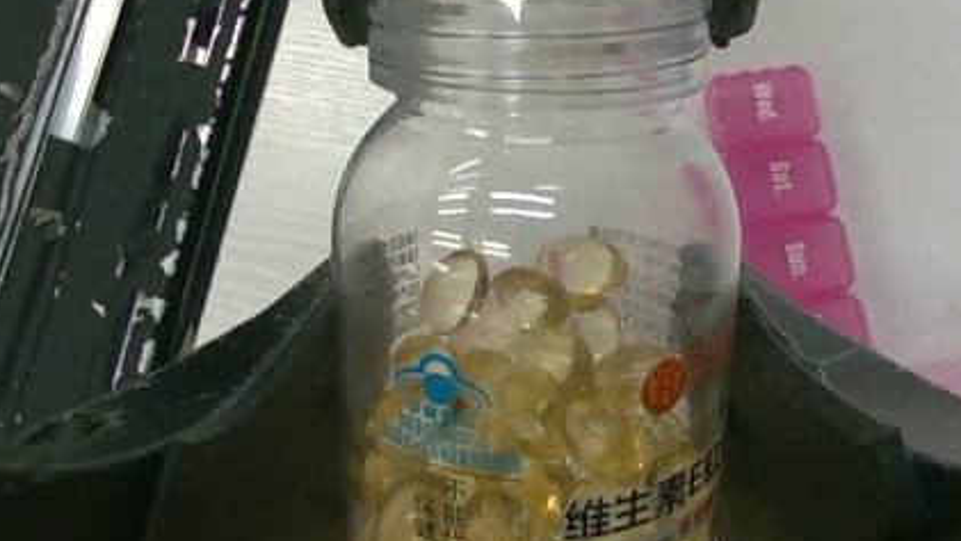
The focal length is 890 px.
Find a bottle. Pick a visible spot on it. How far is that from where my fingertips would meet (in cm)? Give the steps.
Where the fingertips would meet: at (536, 256), depth ≈ 14.9 cm
Bottle: at (539, 227), depth ≈ 9.0 cm
Ahead = object depth - fingertip depth = 9.0 - 14.9 = -5.9 cm
Right of the fingertips ≈ 0.1 cm
Down from the fingertips ≈ -1.0 cm
Straight-line distance = √(ahead² + right² + down²) = √((-5.9)² + 0.1² + (-1.0)²) = 6.0 cm
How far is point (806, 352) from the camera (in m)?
0.096
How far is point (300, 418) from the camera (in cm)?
9.5
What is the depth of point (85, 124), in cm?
33.2
